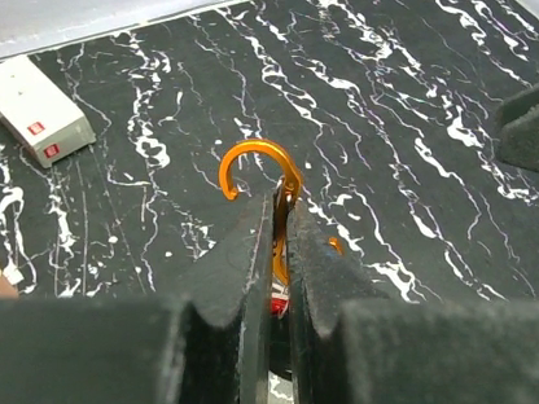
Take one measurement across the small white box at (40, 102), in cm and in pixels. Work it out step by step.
Physical span ~ 5.6 cm
Endpoints: (10, 128), (58, 88)
Span in pixels = sqrt((58 - 10)**2 + (128 - 88)**2) = 62 px
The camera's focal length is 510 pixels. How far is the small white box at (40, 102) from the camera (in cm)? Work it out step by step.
Depth = focal length * physical span / span in pixels = 510 * 5.6 / 62 = 46.1 cm
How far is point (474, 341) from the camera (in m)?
0.03
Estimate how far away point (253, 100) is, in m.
0.54
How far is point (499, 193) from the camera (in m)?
0.49
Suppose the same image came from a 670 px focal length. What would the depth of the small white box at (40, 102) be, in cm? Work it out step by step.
Depth = focal length * physical span / span in pixels = 670 * 5.6 / 62 = 60.5 cm
